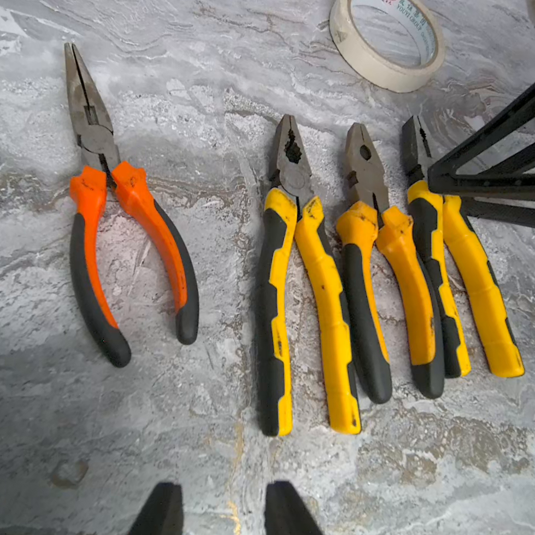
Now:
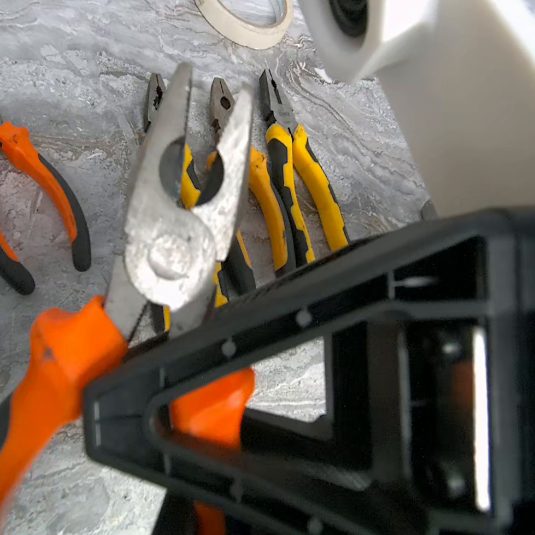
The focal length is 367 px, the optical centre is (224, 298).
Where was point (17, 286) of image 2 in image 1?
[110, 353]
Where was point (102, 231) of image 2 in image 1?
[211, 295]
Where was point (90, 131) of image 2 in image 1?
[208, 176]
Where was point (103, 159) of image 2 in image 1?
[219, 209]
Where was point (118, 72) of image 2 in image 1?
[244, 112]
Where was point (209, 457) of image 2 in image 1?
moved
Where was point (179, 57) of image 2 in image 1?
[311, 98]
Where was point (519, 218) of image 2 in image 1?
moved
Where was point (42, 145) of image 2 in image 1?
[157, 188]
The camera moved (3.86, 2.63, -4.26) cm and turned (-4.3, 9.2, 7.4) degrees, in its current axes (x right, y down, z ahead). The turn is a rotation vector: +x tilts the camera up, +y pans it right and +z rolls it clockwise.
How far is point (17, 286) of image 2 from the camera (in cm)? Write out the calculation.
Same point in image 1: (110, 353)
Lens distortion: small
Without the rotation = (110, 353) rotated by (4.3, -9.2, -7.4) degrees = (50, 347)
Parallax in y = 347 - 286 = 61 px
Pixels from centre = 347 - 298 = 49 px
Depth = (focal length × move down - pixels from centre × move ahead) / parallax = (367 × 2.63 - 49 × (-4.26)) / 61 = (965.21 - (-208.74)) / 61 = 1173.95 / 61 = 19.2 cm
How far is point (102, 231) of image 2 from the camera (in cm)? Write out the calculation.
Same point in image 1: (211, 295)
Lens distortion: small
Without the rotation = (211, 295) rotated by (4.3, -9.2, -7.4) degrees = (149, 273)
Parallax in x = 149 - 102 = 47 px
Pixels from centre = 149 - 224 = -75 px
Depth = (focal length × move right - pixels from centre × move ahead) / parallax = (367 × 3.86 - (-75) × (-4.26)) / 47 = (1416.62 - 319.5) / 47 = 1097.12 / 47 = 23.3 cm
